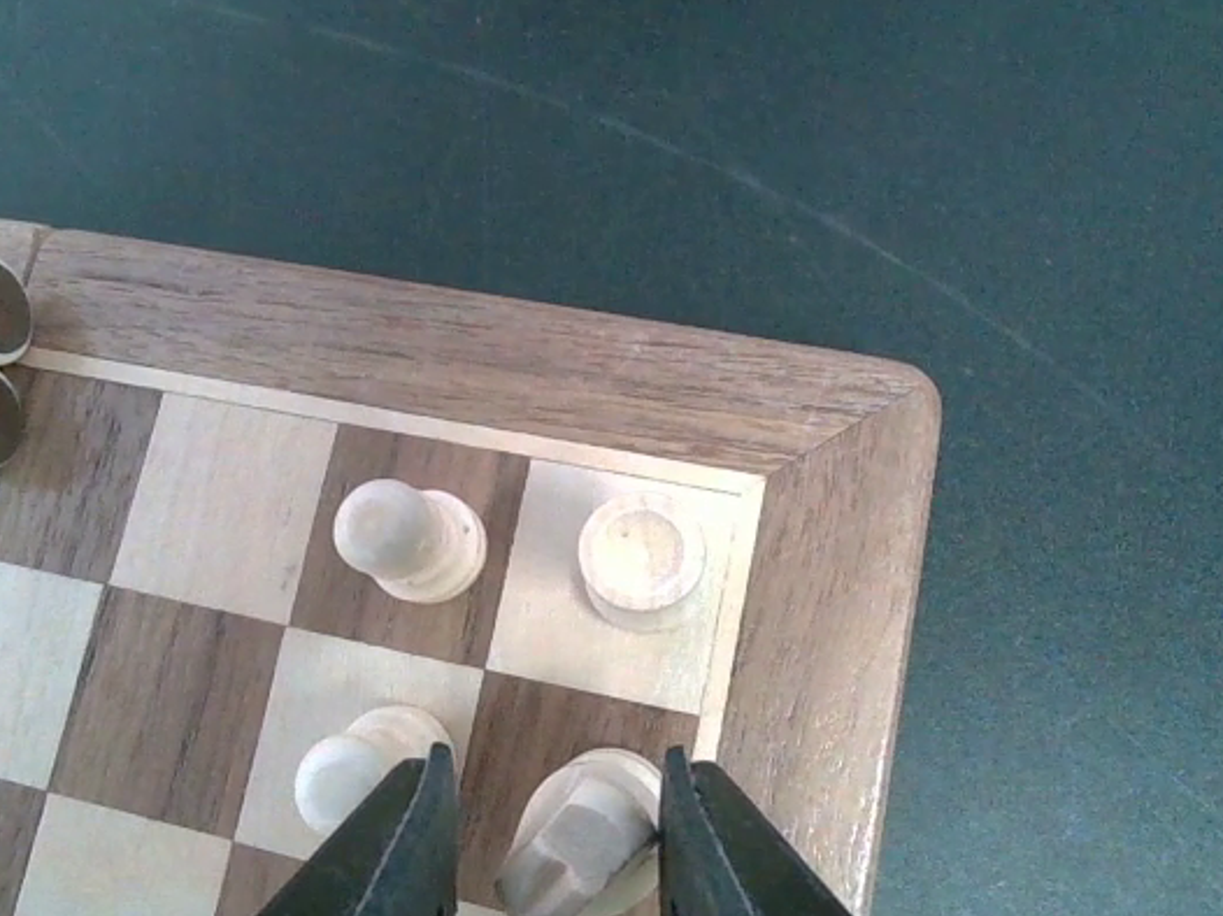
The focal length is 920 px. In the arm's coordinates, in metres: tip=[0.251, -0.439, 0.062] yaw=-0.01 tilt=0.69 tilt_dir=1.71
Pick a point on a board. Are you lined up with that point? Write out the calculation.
Board: at (119, 621)
Going straight down, the gripper lands at: (561, 809)
Error right in the image ≈ -0.069 m
Error up in the image ≈ 0.022 m
Image right, in the arm's axes = (cos(yaw), sin(yaw)) = (cos(-0.01), sin(-0.01)) = (1.000, -0.010)
Image up, in the arm's axes = (-sin(yaw), cos(yaw)) = (0.010, 1.000)
Move = error right × image right + error up × image up = -0.069 × (1.000, -0.010) + 0.022 × (0.010, 1.000) = (-0.069, 0.023) m
Goal = tip + move = (0.251, -0.439) + (-0.069, 0.023) = (0.182, -0.416) m
Length of the move = √((-0.069)² + 0.023²) = 0.073 m
Lined up (within 0.02 m)? 0.073 ≥ 0.02, so no
